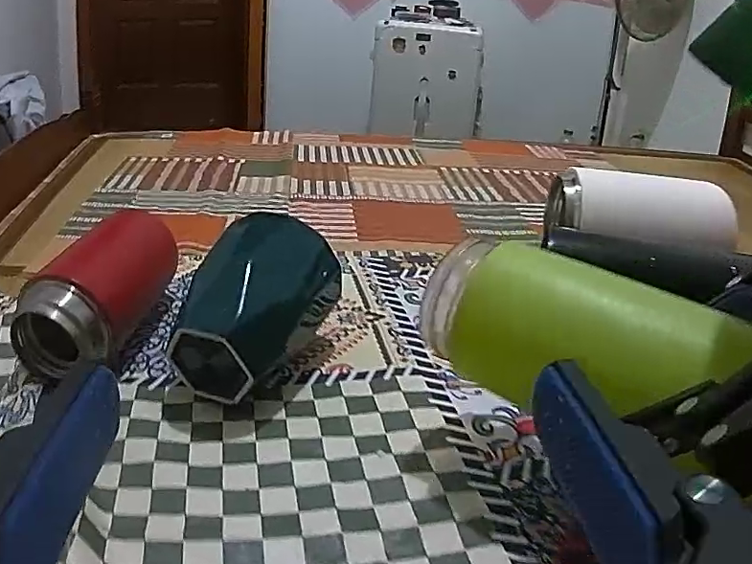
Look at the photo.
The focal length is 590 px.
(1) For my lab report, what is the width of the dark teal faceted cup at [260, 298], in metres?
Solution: roughly 0.063 m
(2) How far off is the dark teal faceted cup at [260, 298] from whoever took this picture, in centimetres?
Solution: roughly 26.3 cm
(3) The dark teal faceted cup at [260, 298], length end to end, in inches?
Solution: roughly 4.0 in
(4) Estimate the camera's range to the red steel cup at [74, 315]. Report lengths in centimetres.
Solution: roughly 25.7 cm
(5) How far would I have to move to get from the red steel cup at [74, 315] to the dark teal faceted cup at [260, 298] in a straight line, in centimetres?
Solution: roughly 9.0 cm
